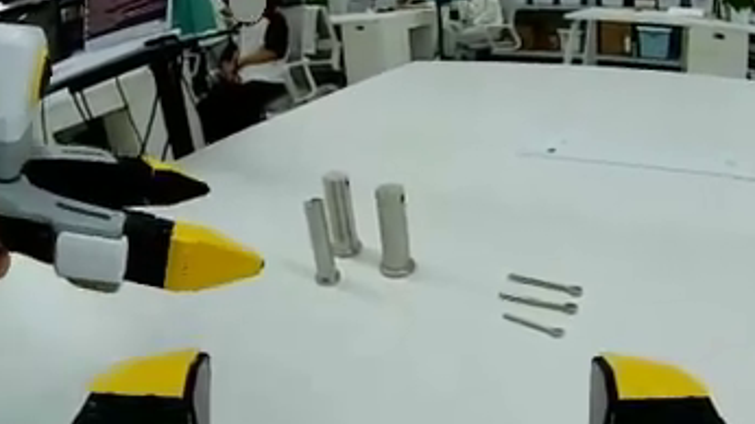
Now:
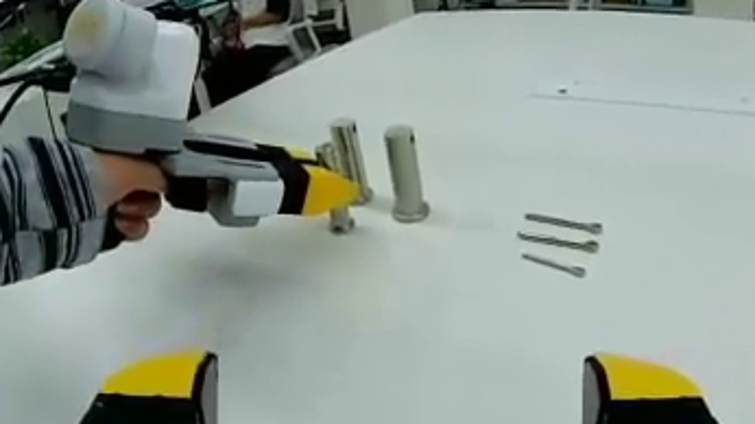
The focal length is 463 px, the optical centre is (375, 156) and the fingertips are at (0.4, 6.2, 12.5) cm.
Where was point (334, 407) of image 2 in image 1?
out of view
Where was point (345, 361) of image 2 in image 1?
[330, 408]
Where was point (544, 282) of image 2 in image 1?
[523, 343]
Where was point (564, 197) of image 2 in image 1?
[546, 257]
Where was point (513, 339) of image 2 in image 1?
[492, 395]
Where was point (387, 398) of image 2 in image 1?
out of view
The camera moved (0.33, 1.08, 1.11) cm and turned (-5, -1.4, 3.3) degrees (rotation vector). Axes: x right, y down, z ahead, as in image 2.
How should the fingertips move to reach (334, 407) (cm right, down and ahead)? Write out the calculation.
In image 1: out of view, so can't triangulate
Estimated depth ~ 18.8 cm
Right of the camera ~ -1.9 cm
Down from the camera ~ 11.4 cm
From the fingertips = (right, down, depth) - fingertips = (-1.9, 11.4, 18.8) - (0.4, 6.2, 12.5) = (-2.3, 5.2, 6.3) cm
Between the fingers? no
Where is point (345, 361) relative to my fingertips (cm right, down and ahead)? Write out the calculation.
In image 1: (330, 408)
Lens distortion: too large to triangulate
Estimated depth ~ 21.2 cm
Right of the camera ~ -1.5 cm
Down from the camera ~ 10.1 cm
From the fingertips = (right, down, depth) - fingertips = (-1.5, 10.1, 21.2) - (0.4, 6.2, 12.5) = (-1.9, 3.9, 8.7) cm
Between the fingers? no
